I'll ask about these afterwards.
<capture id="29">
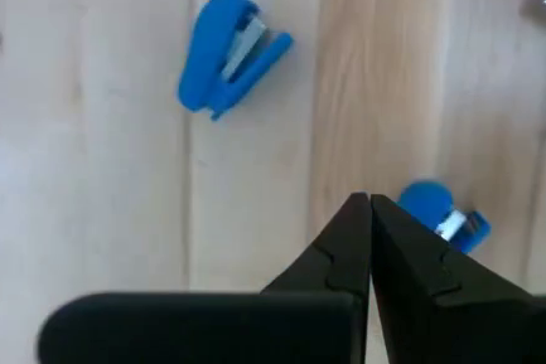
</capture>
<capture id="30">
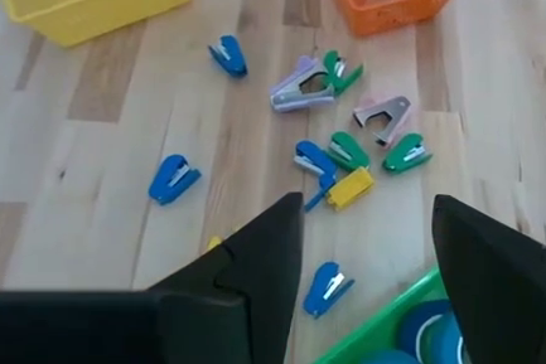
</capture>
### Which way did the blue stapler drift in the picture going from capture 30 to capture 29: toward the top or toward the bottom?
toward the top

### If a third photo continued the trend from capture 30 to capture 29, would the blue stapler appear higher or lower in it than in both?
higher

